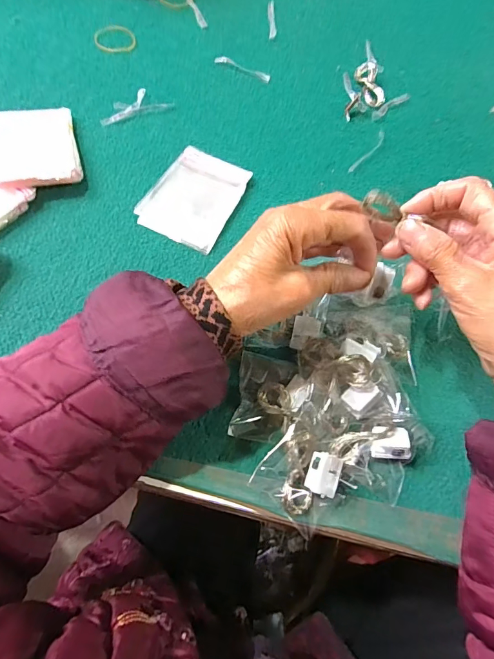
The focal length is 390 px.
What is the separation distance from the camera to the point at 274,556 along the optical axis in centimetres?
64.0

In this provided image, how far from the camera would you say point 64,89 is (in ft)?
1.352

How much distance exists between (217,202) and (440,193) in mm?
196

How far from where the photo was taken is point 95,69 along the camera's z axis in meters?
0.426

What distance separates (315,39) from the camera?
18.05 inches

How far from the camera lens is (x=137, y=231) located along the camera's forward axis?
1.157 ft

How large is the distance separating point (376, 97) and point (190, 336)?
1.195ft

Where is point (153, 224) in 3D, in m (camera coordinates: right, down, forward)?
(-0.085, -0.095, 0.354)

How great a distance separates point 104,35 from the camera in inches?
17.38

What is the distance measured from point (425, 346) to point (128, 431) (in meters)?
0.242

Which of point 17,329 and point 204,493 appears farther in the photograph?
point 17,329

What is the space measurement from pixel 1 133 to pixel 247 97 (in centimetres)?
24.6

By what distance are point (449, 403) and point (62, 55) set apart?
52.3 cm

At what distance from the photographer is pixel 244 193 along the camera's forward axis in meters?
0.370

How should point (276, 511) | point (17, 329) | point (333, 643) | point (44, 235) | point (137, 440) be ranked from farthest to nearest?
point (333, 643)
point (44, 235)
point (17, 329)
point (276, 511)
point (137, 440)

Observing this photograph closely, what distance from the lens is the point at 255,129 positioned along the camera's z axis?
15.94 inches

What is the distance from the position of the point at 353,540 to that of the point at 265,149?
14.04 inches

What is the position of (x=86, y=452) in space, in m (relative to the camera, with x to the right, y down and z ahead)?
(-0.093, 0.072, 0.228)

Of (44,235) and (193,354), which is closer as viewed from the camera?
(193,354)

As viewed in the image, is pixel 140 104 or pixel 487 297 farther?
pixel 140 104

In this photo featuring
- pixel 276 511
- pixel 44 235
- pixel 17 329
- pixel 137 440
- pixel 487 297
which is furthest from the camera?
pixel 44 235

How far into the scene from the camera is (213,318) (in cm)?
23.0

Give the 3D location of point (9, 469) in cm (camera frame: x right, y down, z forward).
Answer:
(-13.1, 7.7, 21.6)
